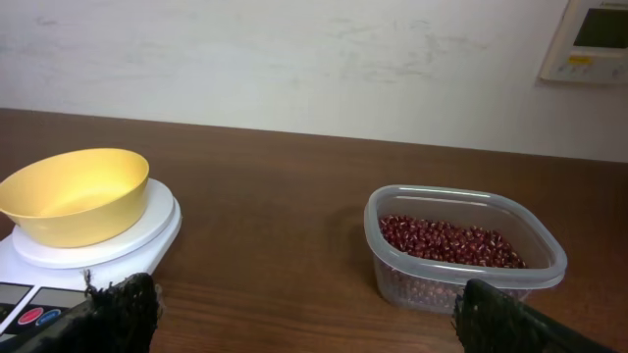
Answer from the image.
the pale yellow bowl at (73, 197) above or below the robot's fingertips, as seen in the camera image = above
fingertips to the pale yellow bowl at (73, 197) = 35 centimetres
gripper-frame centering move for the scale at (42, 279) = left: 23 centimetres, down: 12 centimetres
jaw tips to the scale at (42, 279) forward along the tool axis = 13 centimetres
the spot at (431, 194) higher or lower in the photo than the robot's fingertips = higher
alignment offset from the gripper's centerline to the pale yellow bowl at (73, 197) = left: 25 centimetres, down: 9 centimetres
